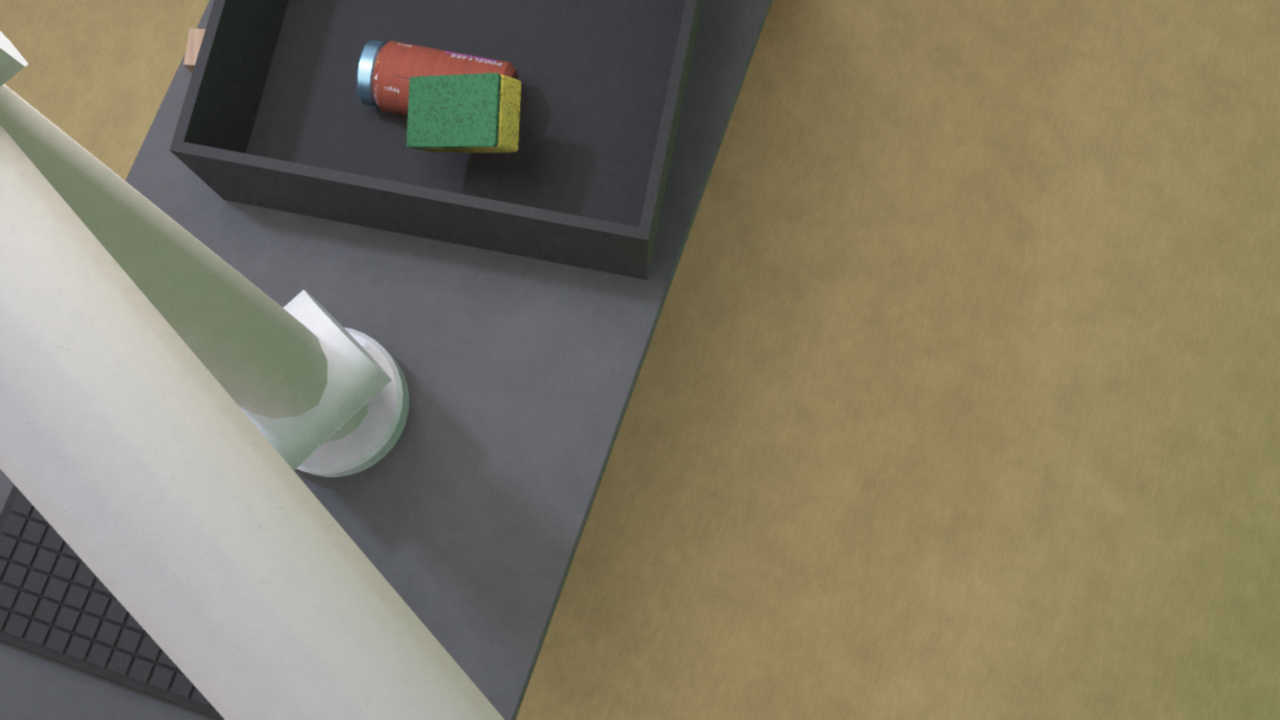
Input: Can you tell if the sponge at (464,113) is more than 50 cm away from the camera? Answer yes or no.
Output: yes
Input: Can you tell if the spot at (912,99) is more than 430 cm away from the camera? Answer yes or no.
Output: no
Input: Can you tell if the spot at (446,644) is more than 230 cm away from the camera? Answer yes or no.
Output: no
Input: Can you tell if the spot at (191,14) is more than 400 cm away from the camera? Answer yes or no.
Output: no
